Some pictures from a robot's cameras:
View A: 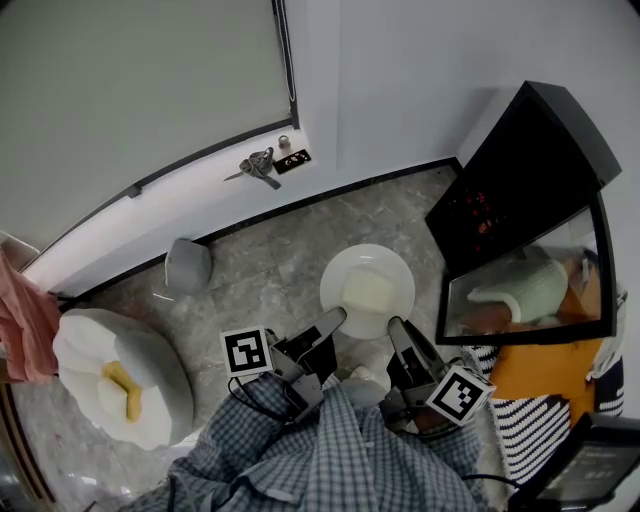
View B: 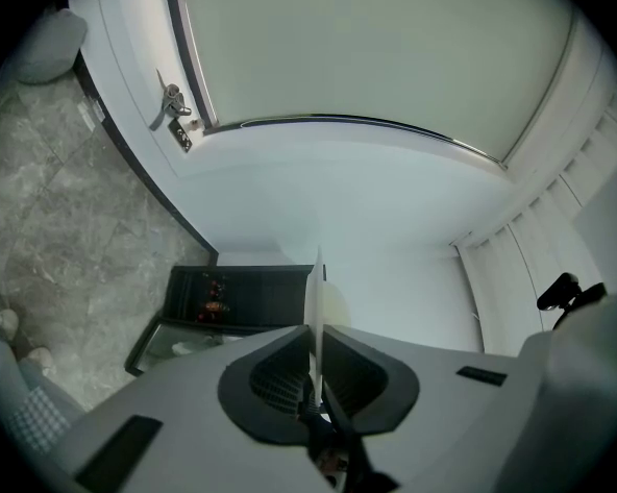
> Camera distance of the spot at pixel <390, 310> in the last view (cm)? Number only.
119.1
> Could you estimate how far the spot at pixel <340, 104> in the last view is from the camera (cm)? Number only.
58.9
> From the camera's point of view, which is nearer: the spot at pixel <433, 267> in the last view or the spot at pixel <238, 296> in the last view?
spot at pixel <238, 296> in the last view
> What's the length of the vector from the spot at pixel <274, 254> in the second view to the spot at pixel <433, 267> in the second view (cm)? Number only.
157.7
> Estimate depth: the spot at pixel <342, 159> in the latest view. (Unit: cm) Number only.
63.0
